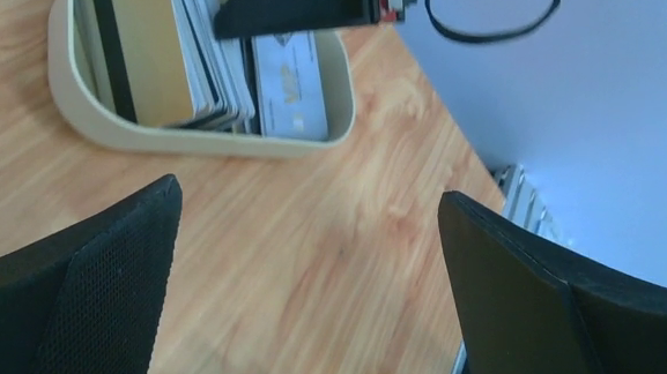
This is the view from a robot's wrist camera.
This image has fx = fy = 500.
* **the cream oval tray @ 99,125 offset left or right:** 10.0 cm left.
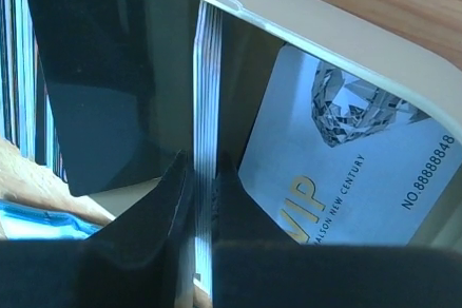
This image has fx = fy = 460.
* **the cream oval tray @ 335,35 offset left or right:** 3.4 cm right.
